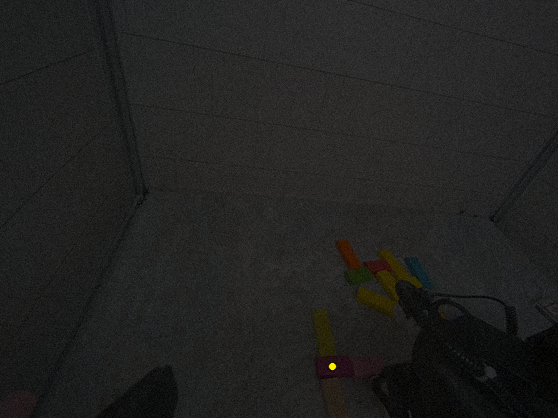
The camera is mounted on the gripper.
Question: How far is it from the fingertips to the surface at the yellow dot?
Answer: 377 mm.

